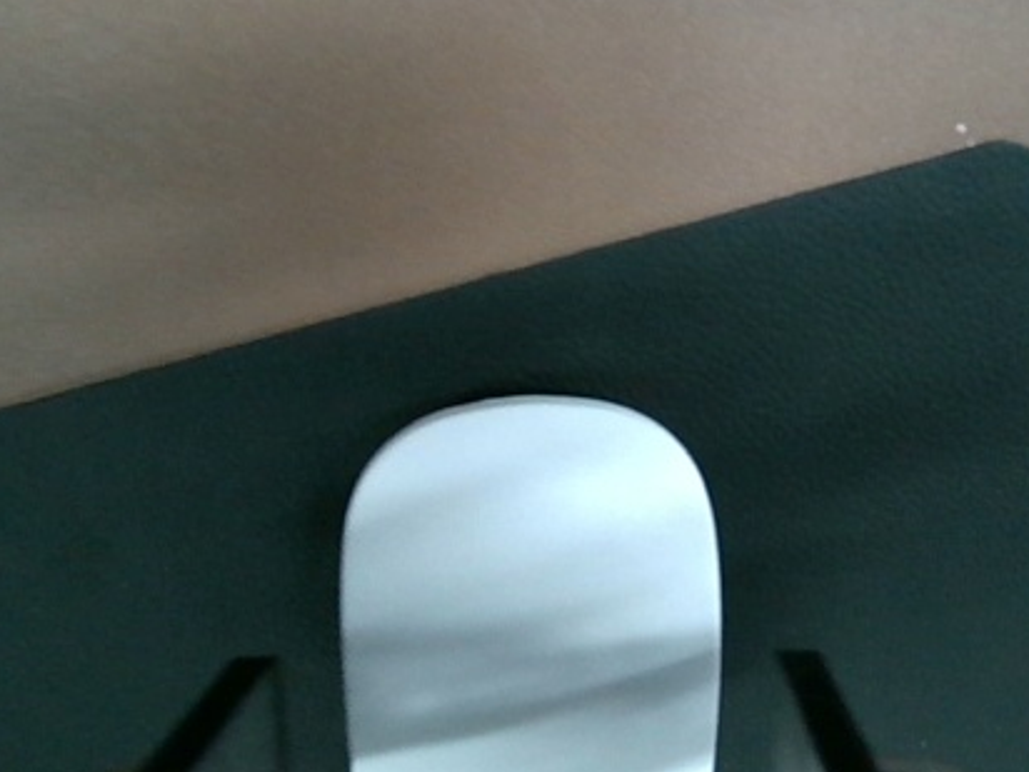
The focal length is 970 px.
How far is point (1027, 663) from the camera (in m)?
0.192
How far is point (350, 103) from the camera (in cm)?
13.9
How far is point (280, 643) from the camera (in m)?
0.168
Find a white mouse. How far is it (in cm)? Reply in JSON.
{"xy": [530, 643], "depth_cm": 14.9}
